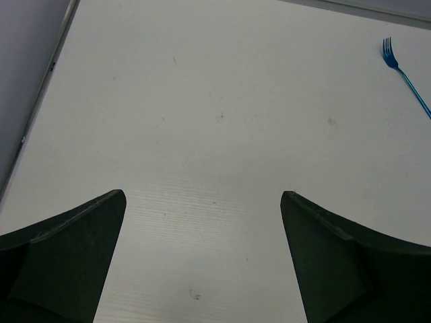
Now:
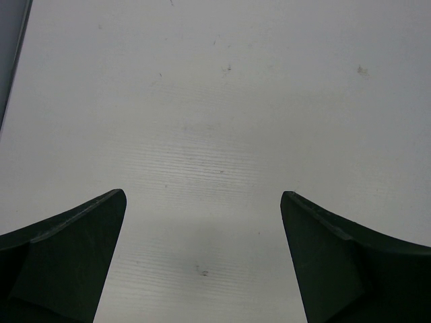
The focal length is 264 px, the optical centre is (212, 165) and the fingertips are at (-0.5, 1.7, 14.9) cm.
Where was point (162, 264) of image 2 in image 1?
[157, 288]
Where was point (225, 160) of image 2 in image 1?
[218, 193]
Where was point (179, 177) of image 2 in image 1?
[176, 206]
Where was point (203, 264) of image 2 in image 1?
[196, 288]
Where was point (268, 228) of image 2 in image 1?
[256, 255]
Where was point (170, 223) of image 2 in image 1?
[167, 248]
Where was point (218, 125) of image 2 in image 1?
[212, 162]
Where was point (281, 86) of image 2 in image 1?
[266, 132]
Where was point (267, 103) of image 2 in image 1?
[254, 145]
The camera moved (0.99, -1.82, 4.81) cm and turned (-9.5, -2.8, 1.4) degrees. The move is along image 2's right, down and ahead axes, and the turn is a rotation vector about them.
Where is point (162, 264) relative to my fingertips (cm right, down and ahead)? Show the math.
Same point in image 1: (157, 288)
Lens distortion: small
Corrected for the turn = (157, 288) rotated by (9.5, 2.8, -1.4) degrees = (176, 238)
Shift in y = 238 - 264 = -26 px
Pixels from centre = 238 - 165 = 73 px
Depth = (focal length × move down - pixels from centre × move ahead) / shift = (264 × (-1.82) - 73 × 4.81) / (-26) = (-480.48 - 351.13) / (-26) = -831.61 / (-26) = 32.0 cm
Right of the camera = (x - centre x) × depth / focal length = (162 - 212) × 32.0 / 264 = -6.1 cm
Down from the camera = (y - centre y) × depth / focal length = (264 - 165) × 32.0 / 264 = 12.0 cm
Offset = (right, down, depth) - fingertips = (-6.1, 12.0, 32.0) - (-0.5, 1.7, 14.9) = (-5.6, 10.3, 17.1) cm
Would closing now pinch that exact spot? no
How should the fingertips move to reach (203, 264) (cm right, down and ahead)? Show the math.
Same point in image 1: (196, 288)
Lens distortion: small
Corrected for the turn = (196, 288) rotated by (9.5, 2.8, -1.4) degrees = (212, 238)
Shift in y = 238 - 264 = -26 px
Pixels from centre = 238 - 165 = 73 px
Depth = (focal length × move down - pixels from centre × move ahead) / shift = (264 × (-1.82) - 73 × 4.81) / (-26) = (-480.48 - 351.13) / (-26) = -831.61 / (-26) = 32.0 cm
Right of the camera = (x - centre x) × depth / focal length = (203 - 212) × 32.0 / 264 = -1.1 cm
Down from the camera = (y - centre y) × depth / focal length = (264 - 165) × 32.0 / 264 = 12.0 cm
Offset = (right, down, depth) - fingertips = (-1.1, 12.0, 32.0) - (-0.5, 1.7, 14.9) = (-0.6, 10.3, 17.1) cm
Would closing now pinch that exact spot? no
